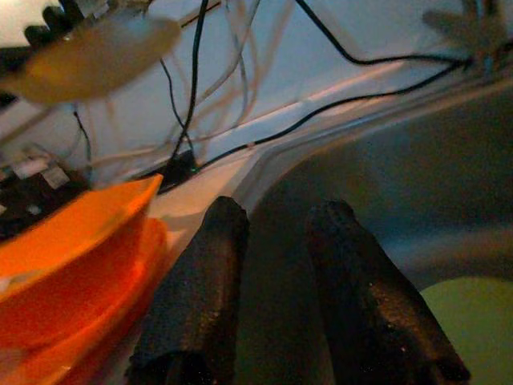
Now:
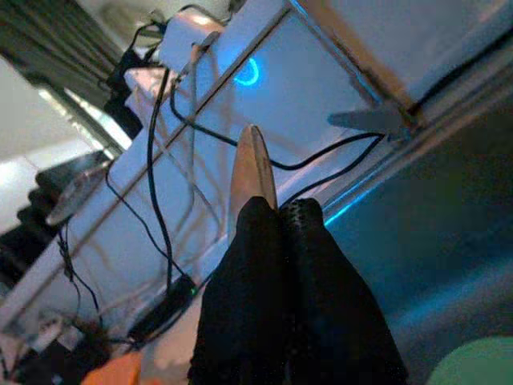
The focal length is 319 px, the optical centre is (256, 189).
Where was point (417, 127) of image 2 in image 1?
[503, 62]
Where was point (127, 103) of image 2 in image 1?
out of view
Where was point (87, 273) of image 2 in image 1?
[89, 122]
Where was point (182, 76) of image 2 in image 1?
out of view
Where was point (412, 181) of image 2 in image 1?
[476, 115]
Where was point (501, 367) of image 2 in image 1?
[488, 303]
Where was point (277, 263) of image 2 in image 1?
on the gripper
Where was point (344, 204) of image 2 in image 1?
[394, 118]
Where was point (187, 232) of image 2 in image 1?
[208, 108]
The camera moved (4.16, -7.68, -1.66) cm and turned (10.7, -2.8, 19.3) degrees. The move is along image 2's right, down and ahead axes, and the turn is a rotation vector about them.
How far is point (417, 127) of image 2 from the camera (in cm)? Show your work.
Same point in image 1: (503, 62)
Lens distortion: small
With the camera's turn undone = (503, 62) rotated by (-10.7, 2.8, -19.3) degrees = (464, 51)
Shift in y = 51 - 127 = -76 px
Pixels from centre = 51 - 189 = -138 px
Depth = (focal length · move down - pixels from centre · move ahead) / shift = (319 · (-7.68) - (-138) · (-1.66)) / (-76) = (-2449.92 - 229.08) / (-76) = -2679 / (-76) = 35.2 cm
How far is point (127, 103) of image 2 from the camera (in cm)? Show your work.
Same point in image 1: out of view, so can't triangulate
Estimated depth ≈ 50.9 cm
